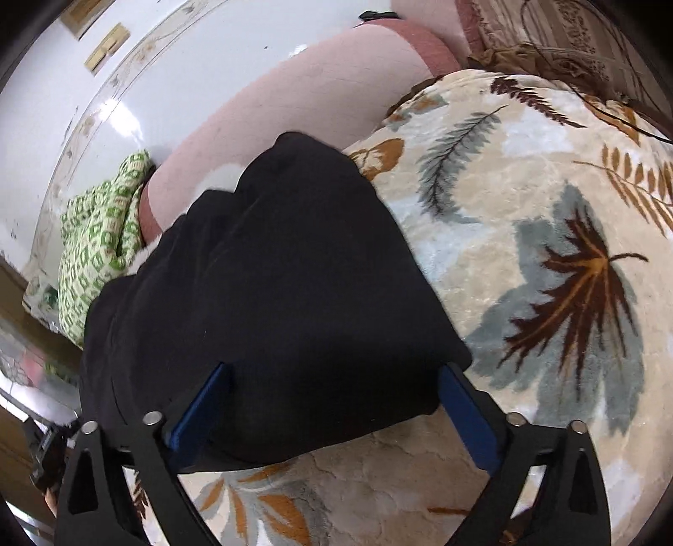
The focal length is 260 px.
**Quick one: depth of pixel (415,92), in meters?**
0.362 meters

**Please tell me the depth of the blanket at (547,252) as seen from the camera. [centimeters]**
12.1 centimeters

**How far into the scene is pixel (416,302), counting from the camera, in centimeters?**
11.4 centimeters

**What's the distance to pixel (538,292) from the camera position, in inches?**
4.6 inches

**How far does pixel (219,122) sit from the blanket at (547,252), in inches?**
21.7 inches

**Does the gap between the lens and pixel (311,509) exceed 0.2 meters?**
no

